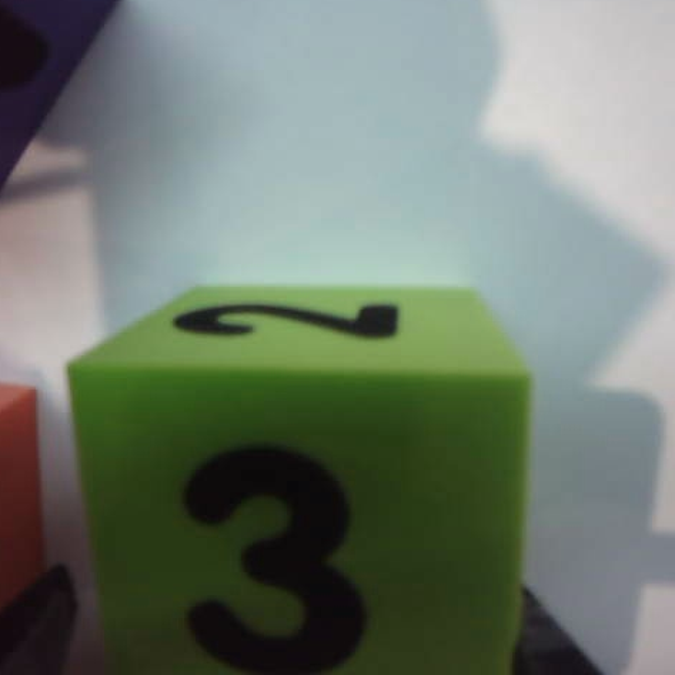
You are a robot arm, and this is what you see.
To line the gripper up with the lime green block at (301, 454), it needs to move 0.2 in to the right.
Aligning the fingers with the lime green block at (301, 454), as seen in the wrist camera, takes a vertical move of 1.4 in up.
